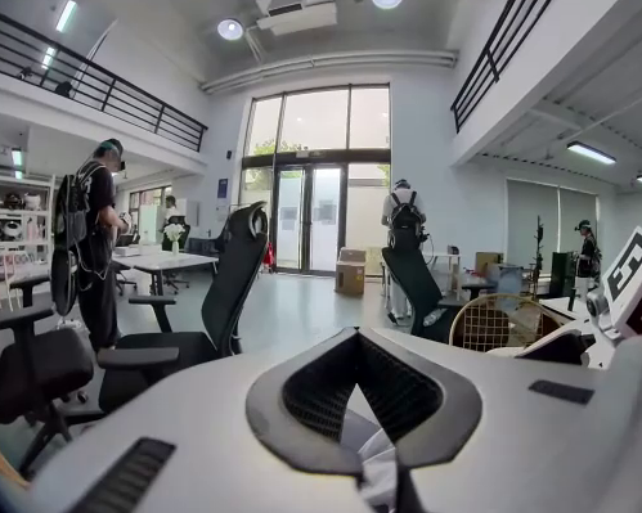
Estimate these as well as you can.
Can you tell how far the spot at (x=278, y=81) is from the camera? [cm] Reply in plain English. The estimated depth of the spot at (x=278, y=81) from the camera is 359 cm.
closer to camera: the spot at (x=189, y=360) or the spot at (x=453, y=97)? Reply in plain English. Comparing how far the spot at (x=189, y=360) and the spot at (x=453, y=97) are from the camera, the nearer is the spot at (x=189, y=360).
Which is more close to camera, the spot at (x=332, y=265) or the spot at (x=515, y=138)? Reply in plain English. From the camera's viewpoint, the closer of the spot at (x=332, y=265) and the spot at (x=515, y=138) is the spot at (x=515, y=138).
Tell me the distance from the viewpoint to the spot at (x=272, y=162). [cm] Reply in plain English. Along the camera's viewing axis, the spot at (x=272, y=162) is 412 cm out.
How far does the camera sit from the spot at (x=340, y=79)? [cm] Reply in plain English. From where the picture was taken, the spot at (x=340, y=79) is about 326 cm away.
